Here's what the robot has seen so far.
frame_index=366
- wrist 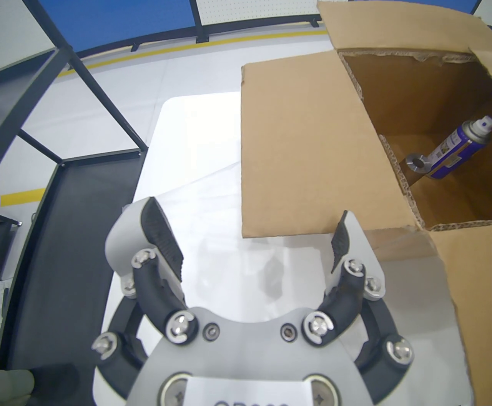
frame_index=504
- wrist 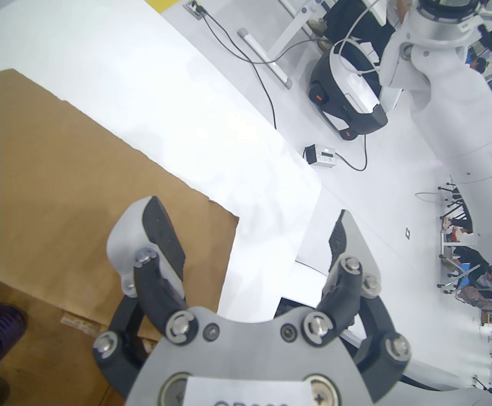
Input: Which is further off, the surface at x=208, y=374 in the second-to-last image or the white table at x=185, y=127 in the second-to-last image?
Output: The white table at x=185, y=127 in the second-to-last image.
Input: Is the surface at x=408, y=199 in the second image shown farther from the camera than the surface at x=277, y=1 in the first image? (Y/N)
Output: Y.
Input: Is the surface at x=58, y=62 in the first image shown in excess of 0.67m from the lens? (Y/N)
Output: N.
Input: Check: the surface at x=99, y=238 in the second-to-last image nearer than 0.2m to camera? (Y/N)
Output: N.
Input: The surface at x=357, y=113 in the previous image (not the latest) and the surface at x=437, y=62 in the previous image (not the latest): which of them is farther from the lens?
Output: The surface at x=437, y=62 in the previous image (not the latest).
